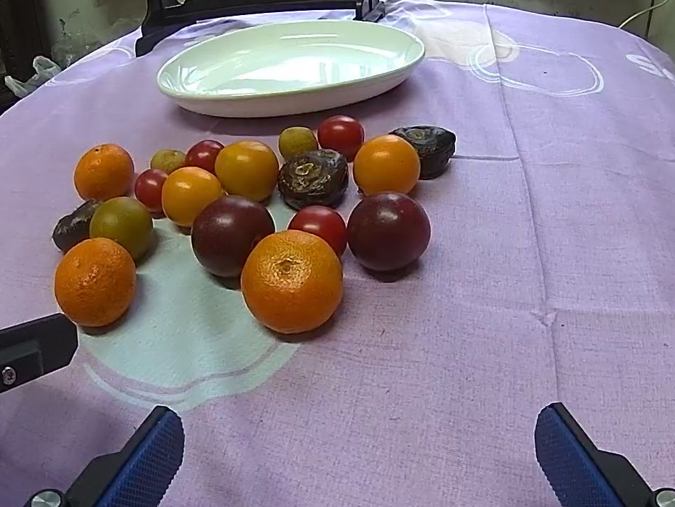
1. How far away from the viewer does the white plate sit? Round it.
16 inches
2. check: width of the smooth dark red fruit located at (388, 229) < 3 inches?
yep
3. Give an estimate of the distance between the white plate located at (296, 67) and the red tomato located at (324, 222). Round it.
11 inches
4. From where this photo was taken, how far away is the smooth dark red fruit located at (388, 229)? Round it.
8 inches
